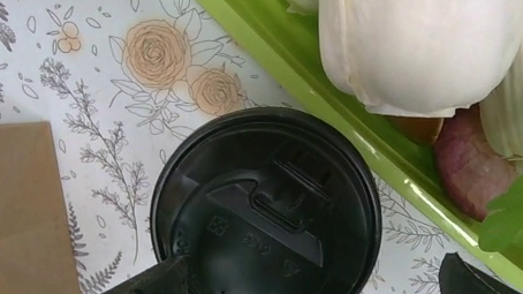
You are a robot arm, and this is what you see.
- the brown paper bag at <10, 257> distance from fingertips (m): 0.183
